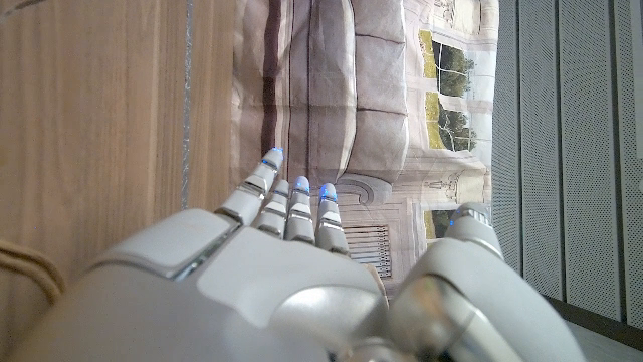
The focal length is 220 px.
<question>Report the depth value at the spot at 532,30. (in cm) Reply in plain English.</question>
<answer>In this image, the depth of the spot at 532,30 is roughly 125.0 centimetres.</answer>
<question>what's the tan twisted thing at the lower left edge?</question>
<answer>a rope or cord</answer>
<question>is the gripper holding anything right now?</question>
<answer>It doesn't appear to be holding anything, though its fingertips are over or near the printed fabric.</answer>
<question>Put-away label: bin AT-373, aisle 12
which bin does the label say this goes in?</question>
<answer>AT-373</answer>
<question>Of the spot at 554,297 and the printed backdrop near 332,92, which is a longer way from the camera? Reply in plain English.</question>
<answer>For the spot at 554,297 versus the printed backdrop near 332,92, the deeper object is the spot at 554,297.</answer>
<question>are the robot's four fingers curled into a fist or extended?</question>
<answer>extended</answer>
